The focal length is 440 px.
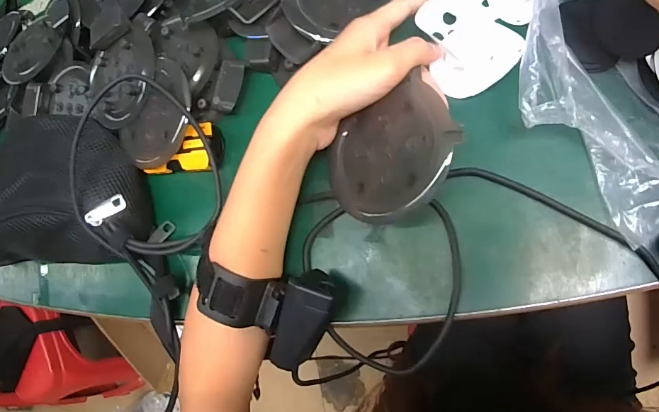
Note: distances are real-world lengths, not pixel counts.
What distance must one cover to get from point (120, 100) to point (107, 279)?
0.164 meters

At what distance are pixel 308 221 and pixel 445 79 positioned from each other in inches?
5.56

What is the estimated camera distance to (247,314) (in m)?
0.274

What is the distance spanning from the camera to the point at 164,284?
0.319 m

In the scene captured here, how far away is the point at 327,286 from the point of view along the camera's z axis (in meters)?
0.278

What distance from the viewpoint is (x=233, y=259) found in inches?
10.35

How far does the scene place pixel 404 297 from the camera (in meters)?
0.292

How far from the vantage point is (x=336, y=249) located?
310mm

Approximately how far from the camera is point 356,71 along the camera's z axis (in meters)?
0.240

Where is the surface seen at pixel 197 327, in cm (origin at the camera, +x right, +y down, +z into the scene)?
(-9.0, 8.1, 27.4)

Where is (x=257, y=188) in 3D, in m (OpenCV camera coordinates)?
(-0.042, -0.010, 0.253)

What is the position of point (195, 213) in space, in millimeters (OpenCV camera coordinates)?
(-116, 8, 364)

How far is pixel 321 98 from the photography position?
9.52 inches

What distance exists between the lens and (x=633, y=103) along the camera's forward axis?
25.3cm
